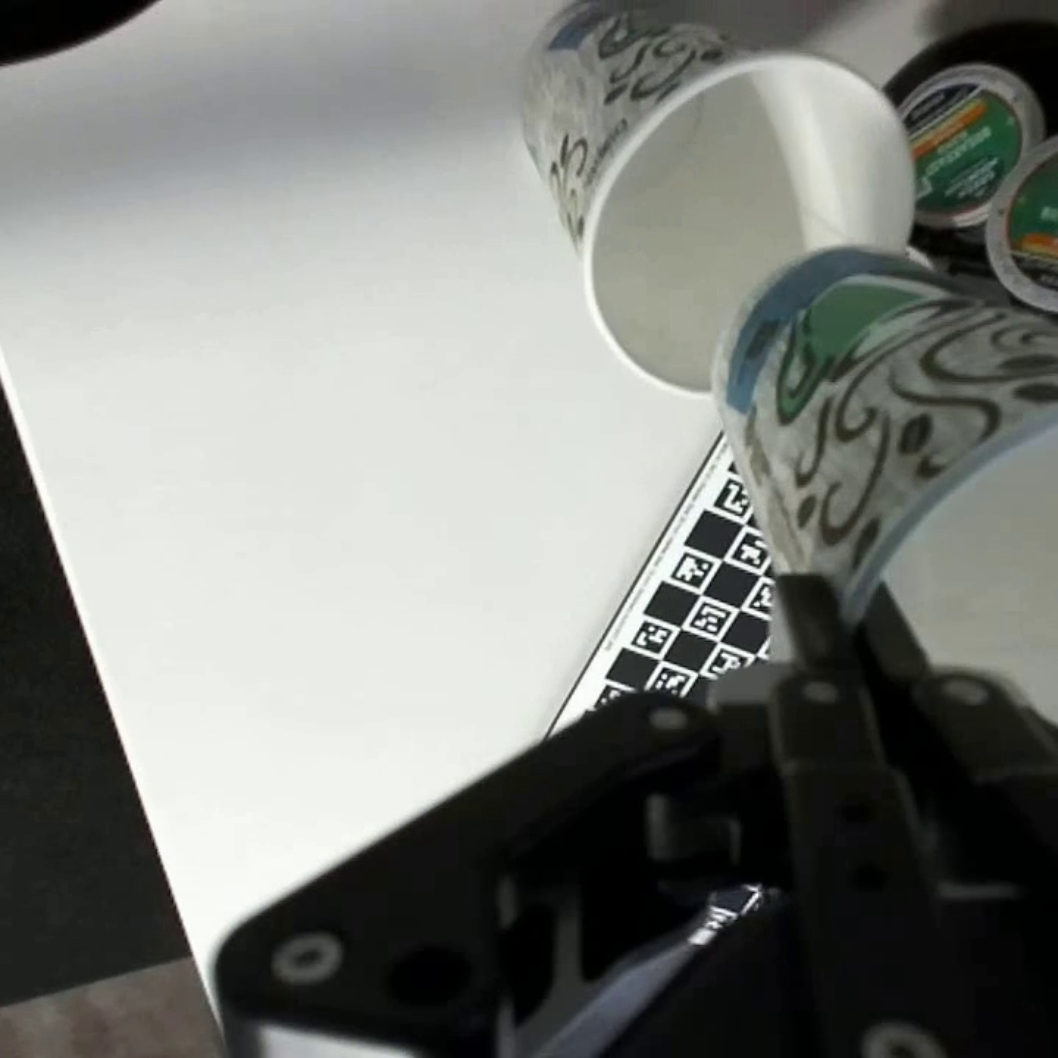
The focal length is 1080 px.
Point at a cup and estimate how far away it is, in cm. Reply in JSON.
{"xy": [757, 171], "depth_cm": 30.7}
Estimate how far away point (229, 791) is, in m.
0.490
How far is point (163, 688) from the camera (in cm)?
43.9
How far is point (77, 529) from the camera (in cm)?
38.1
